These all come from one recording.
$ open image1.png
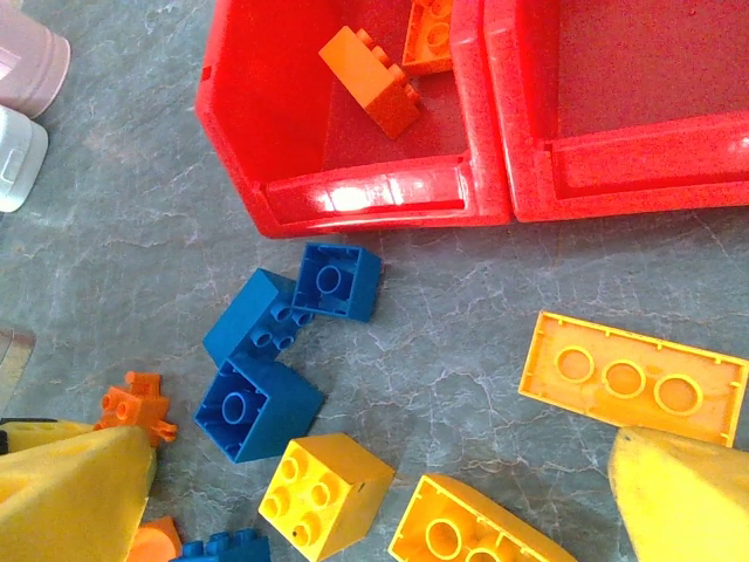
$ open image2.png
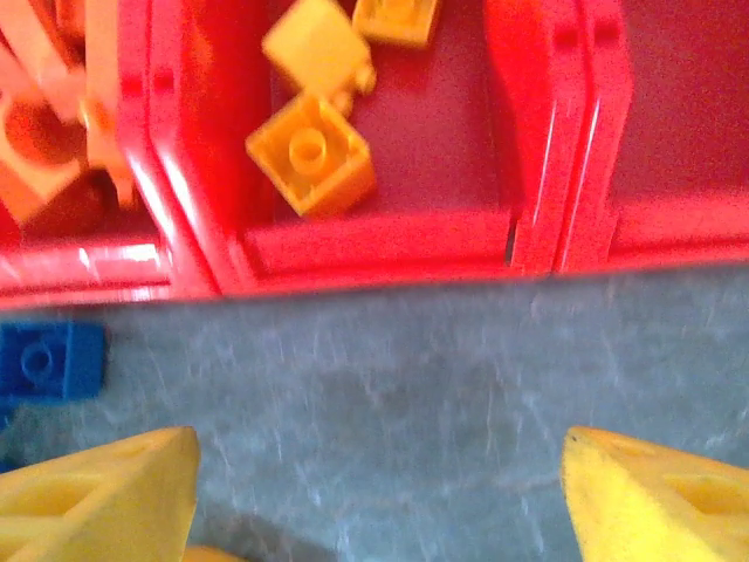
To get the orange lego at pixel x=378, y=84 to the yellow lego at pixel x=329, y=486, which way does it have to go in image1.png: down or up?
down
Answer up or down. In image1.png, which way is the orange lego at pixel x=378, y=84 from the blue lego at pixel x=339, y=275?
up
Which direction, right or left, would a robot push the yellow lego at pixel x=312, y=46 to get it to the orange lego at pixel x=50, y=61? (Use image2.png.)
left
